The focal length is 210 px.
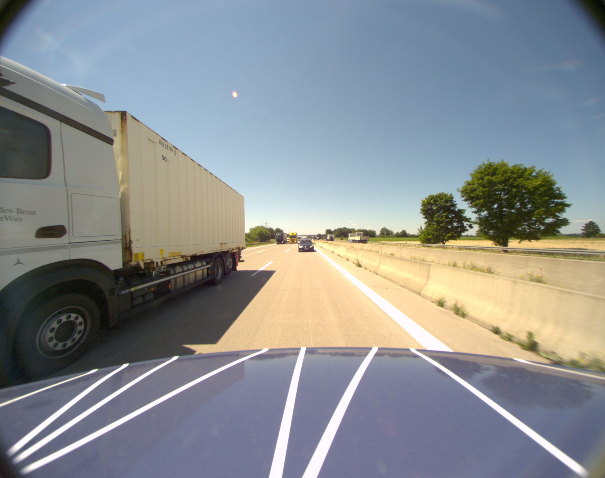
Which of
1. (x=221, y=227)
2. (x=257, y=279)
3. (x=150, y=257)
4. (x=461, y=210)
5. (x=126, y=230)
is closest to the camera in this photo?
(x=126, y=230)

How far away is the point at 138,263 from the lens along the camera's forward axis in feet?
12.6

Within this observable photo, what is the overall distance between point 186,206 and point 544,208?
126 ft

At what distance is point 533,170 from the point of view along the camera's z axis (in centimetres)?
2426

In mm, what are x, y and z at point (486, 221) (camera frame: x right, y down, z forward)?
(24804, -2655, 28853)

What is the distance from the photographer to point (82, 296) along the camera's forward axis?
3546 millimetres

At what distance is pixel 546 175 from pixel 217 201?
117 feet

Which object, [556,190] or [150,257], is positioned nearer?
[150,257]

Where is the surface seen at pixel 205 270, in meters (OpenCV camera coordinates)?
(-3.01, 0.89, 6.53)

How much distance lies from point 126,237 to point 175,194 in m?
1.70

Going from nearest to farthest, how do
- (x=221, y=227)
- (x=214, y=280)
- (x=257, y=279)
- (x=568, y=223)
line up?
(x=214, y=280) → (x=221, y=227) → (x=257, y=279) → (x=568, y=223)

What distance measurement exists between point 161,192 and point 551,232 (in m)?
35.9

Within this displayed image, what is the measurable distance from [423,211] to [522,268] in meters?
41.9

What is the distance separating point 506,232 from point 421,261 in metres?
27.4

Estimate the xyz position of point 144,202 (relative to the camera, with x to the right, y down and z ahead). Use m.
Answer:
(-3.05, -0.75, 4.09)

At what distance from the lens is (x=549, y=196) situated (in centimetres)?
2469

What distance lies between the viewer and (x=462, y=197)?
29.5 m

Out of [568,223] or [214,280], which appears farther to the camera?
[568,223]

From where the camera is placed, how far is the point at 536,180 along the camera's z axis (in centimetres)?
2414

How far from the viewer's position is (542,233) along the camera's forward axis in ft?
78.9

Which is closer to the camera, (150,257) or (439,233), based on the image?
(150,257)

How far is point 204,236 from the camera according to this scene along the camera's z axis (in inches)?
255

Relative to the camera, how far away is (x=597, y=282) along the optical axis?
3812mm
